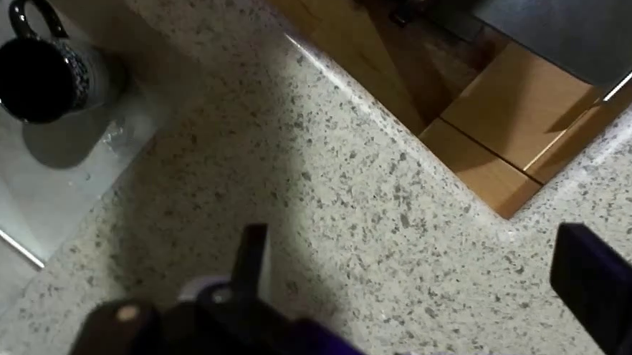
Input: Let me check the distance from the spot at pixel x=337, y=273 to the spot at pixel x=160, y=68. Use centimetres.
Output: Approximately 34.3 cm
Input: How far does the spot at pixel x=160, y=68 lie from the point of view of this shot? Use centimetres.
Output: Approximately 66.2 cm
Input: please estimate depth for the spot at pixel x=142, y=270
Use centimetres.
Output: Approximately 55.1 cm
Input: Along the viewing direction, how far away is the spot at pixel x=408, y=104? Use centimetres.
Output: Approximately 131.0 cm
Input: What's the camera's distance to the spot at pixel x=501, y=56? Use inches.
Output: Approximately 45.8 in
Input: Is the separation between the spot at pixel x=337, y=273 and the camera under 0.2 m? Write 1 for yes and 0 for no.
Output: 0
